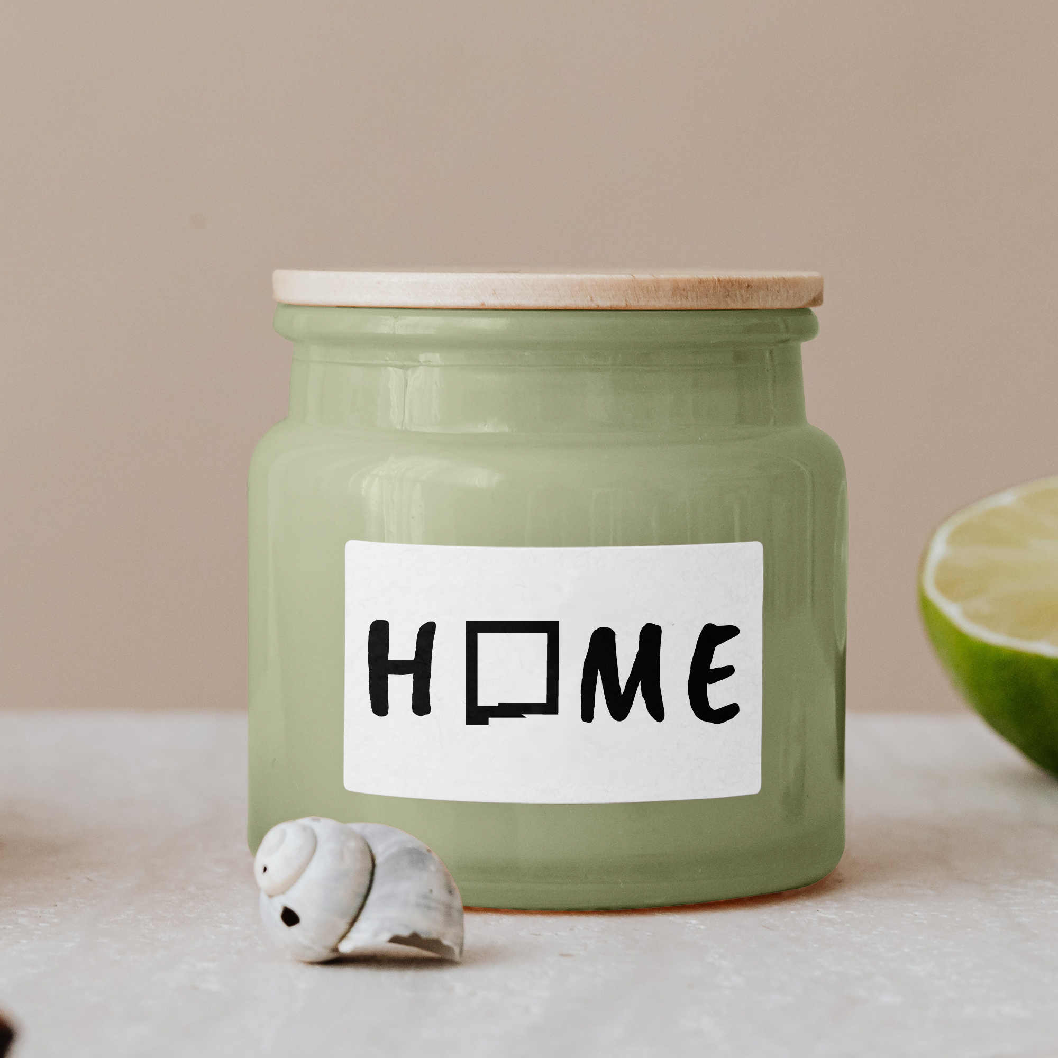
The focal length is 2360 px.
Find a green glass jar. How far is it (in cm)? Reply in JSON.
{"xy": [555, 585], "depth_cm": 36.0}
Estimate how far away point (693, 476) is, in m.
0.36
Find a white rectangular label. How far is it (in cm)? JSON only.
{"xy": [551, 673], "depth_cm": 36.2}
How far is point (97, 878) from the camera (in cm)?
39.1
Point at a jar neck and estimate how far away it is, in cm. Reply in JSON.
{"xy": [547, 368], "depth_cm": 36.4}
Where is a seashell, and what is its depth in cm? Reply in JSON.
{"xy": [355, 890], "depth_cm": 34.2}
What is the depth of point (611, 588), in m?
0.36
